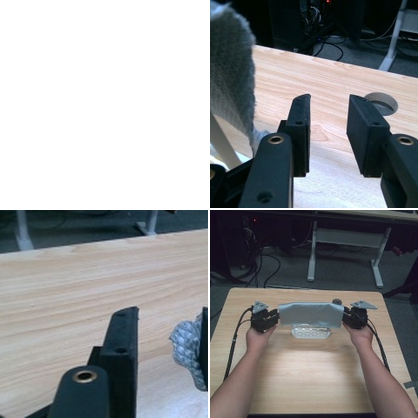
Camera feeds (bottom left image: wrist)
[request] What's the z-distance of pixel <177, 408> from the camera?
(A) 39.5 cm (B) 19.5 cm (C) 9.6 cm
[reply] B
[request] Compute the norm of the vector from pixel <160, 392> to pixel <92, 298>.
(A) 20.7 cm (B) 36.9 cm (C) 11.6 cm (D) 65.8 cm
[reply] C
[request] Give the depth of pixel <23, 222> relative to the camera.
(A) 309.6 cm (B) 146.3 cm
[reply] B
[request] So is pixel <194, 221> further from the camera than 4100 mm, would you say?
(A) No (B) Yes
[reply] A
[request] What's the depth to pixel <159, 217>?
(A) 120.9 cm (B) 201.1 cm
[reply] B
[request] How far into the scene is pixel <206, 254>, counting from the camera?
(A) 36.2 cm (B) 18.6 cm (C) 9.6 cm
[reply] A
